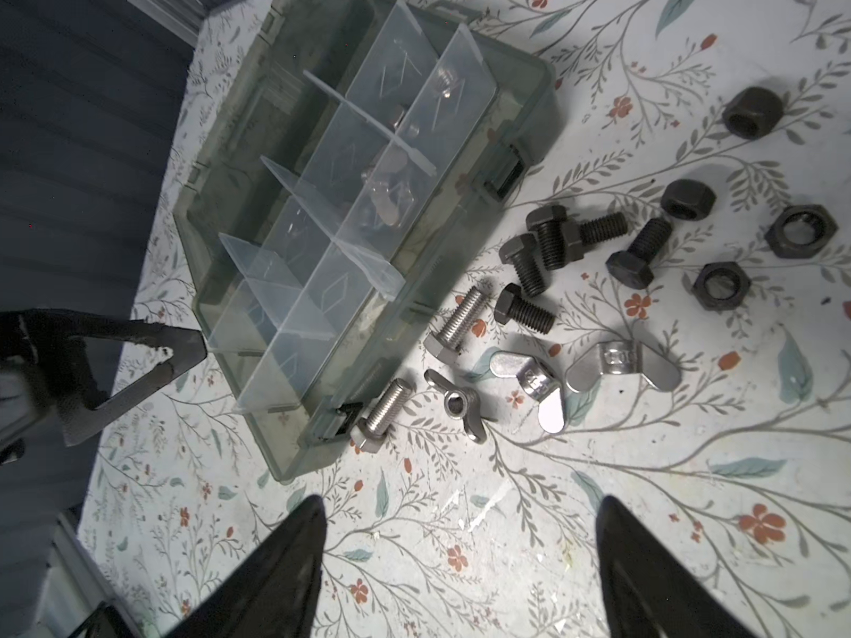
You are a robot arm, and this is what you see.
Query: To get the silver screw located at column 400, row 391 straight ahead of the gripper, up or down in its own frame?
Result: Down.
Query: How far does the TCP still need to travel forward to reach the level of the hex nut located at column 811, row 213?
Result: About 3.8 inches.
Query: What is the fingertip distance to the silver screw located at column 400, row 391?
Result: About 6.4 inches.
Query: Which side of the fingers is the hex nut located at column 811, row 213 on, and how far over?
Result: Right: 6.2 inches.
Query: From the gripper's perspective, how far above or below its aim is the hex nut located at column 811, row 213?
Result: Up: 2.1 inches.
